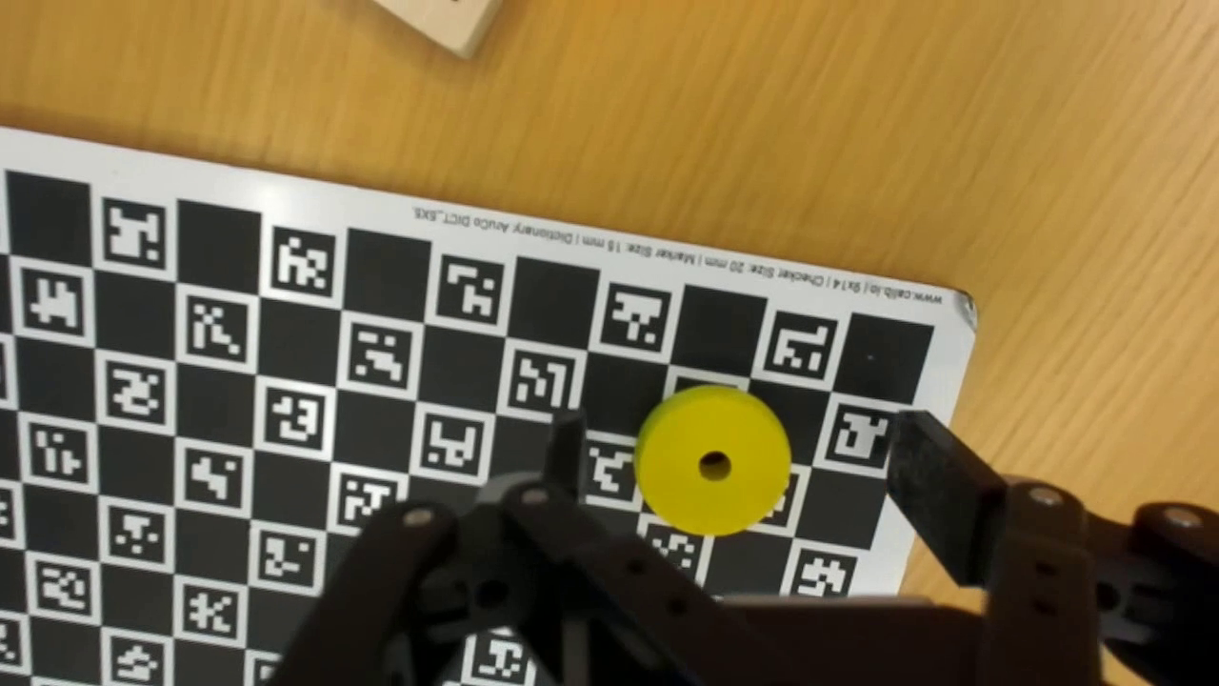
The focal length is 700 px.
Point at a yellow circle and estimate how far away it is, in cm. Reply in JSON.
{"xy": [712, 451], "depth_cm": 17.0}
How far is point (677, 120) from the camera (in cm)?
15.8
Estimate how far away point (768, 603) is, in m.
0.098
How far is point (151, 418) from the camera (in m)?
0.175
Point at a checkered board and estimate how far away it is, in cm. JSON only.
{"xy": [298, 349], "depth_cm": 17.0}
